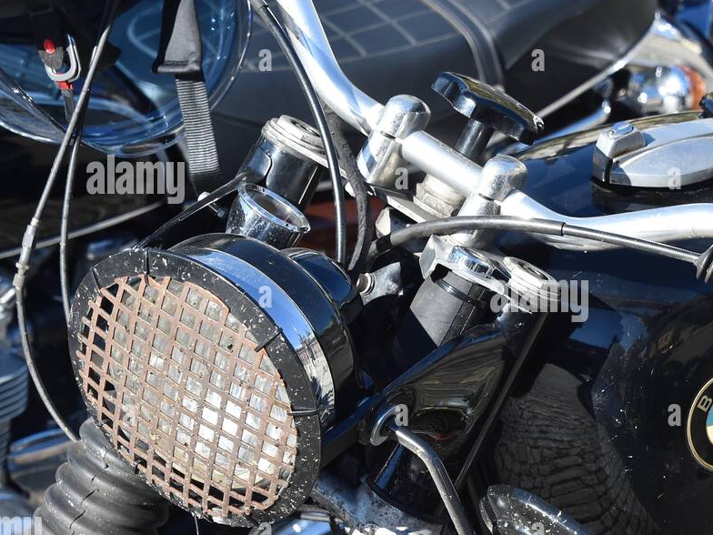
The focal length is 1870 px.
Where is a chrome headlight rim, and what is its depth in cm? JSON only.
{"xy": [266, 336], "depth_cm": 101.2}
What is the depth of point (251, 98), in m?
1.654
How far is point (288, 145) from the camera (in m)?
1.161
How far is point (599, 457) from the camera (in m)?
1.200
